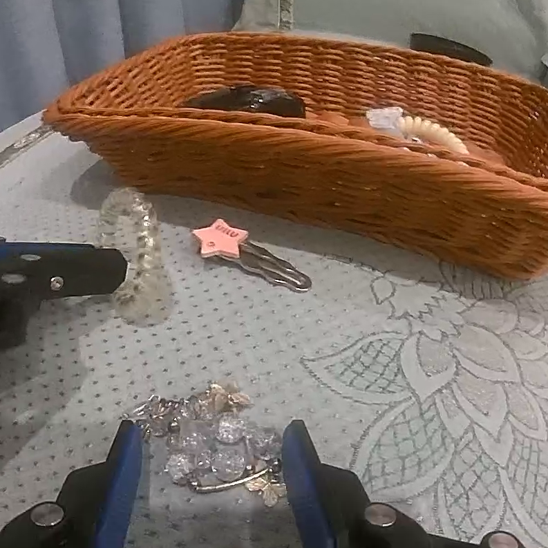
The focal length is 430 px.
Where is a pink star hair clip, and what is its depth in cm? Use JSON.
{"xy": [224, 240], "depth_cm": 17.8}
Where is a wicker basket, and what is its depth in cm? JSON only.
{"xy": [355, 174], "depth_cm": 15.1}
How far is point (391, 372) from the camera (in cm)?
14.0
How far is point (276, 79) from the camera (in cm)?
28.0
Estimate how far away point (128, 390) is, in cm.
14.5
